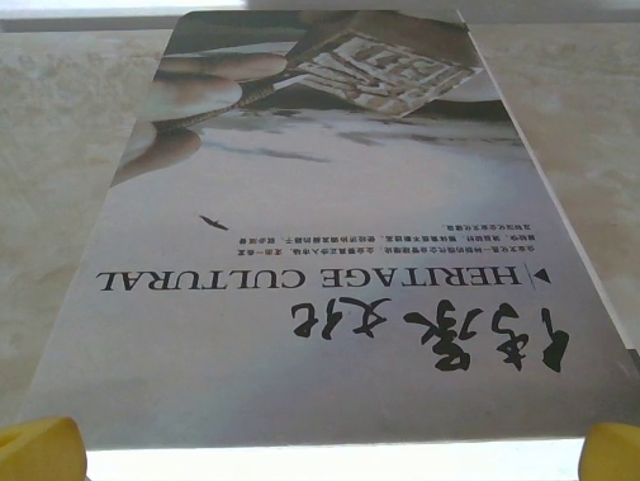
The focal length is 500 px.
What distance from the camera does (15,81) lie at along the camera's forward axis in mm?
340

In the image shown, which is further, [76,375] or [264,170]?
[264,170]

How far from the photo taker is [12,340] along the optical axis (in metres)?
0.193

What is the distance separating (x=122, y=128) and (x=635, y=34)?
377 millimetres

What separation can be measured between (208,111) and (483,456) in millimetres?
181

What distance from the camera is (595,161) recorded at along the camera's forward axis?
0.269 m

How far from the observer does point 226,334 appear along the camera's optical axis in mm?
145

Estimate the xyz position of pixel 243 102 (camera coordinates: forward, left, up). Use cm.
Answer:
(23.6, 3.5, 6.4)

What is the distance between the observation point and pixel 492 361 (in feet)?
0.452

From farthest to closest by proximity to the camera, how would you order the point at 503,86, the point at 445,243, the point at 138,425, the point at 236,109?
the point at 503,86 > the point at 236,109 > the point at 445,243 > the point at 138,425

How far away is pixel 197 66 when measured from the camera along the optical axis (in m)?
0.260

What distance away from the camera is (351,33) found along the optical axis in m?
0.287

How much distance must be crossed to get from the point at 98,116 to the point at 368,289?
231 mm

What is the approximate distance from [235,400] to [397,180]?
106 millimetres

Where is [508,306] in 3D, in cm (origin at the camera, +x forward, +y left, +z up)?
(15.1, -5.8, -2.0)

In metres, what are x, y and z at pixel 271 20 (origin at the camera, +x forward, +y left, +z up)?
(0.300, 0.028, 0.129)

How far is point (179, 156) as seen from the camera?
206mm

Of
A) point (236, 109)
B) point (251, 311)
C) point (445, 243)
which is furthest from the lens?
point (236, 109)

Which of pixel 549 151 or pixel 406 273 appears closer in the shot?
pixel 406 273

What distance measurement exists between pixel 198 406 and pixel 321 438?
0.033 meters

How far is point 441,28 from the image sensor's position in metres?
0.293

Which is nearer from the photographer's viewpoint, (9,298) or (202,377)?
(202,377)

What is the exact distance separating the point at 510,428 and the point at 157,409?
91mm
